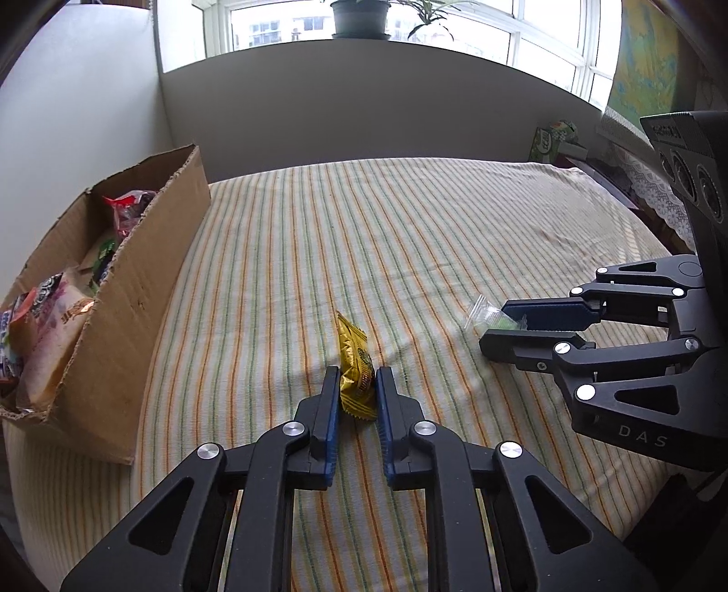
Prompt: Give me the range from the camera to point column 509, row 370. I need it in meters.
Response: 0.130 meters

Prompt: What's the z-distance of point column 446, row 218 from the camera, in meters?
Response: 0.222 meters

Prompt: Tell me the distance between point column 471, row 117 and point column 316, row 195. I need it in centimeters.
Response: 69.8 centimeters

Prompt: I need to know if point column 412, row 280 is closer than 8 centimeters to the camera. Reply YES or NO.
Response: NO

